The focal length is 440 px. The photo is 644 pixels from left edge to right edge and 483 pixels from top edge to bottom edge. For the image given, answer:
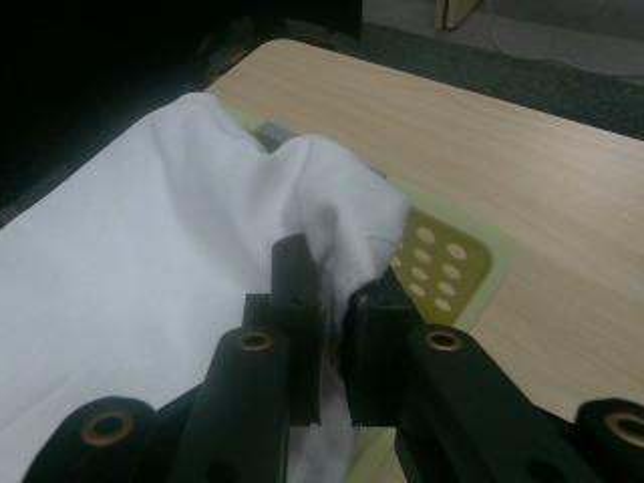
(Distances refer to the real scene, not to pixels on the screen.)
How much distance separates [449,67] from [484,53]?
0.413ft

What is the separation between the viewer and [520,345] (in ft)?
0.790

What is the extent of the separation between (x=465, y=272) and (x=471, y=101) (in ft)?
0.668

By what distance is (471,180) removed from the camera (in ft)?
1.014

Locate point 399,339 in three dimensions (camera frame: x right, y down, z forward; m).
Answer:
(0.013, 0.017, 0.079)

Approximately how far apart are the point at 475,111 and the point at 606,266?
0.491 feet

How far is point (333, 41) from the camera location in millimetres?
1613

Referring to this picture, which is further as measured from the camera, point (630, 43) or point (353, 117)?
point (630, 43)

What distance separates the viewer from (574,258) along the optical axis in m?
0.266

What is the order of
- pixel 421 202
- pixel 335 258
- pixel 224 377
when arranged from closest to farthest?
pixel 224 377 < pixel 335 258 < pixel 421 202

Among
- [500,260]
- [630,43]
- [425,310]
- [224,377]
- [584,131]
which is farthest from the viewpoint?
[630,43]

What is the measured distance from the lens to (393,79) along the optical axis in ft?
1.261

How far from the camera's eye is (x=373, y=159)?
33.1 cm

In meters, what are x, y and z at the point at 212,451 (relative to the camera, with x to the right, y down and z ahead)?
(-0.013, 0.024, 0.049)

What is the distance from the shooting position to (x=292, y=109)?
378mm

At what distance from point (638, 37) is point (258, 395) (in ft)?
5.927

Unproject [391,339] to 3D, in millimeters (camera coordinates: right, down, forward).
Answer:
(12, 17, 79)

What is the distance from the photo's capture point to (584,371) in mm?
230

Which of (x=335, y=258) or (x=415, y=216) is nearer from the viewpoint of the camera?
(x=335, y=258)

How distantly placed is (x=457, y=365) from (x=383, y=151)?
28.2 cm

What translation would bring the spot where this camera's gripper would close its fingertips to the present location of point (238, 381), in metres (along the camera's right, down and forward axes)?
(-0.010, 0.013, -0.052)

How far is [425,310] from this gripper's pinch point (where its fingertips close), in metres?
0.148

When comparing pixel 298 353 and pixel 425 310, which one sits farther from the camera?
pixel 425 310

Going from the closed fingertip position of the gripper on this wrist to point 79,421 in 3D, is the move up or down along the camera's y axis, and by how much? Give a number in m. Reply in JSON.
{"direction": "down", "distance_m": 0.017}

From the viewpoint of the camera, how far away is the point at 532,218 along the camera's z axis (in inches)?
11.25

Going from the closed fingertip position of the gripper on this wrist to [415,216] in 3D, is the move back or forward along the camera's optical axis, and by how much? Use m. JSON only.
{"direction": "forward", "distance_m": 0.089}

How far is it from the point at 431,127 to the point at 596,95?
48.65 inches
